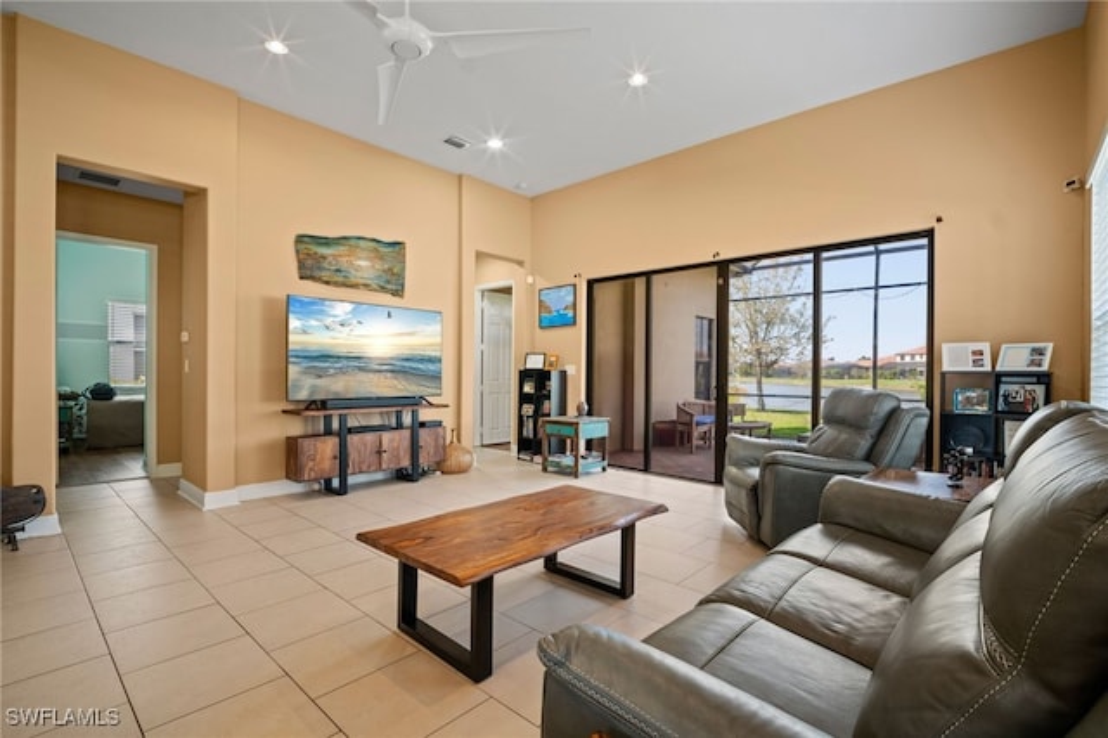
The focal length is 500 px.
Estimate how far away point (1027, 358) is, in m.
3.46
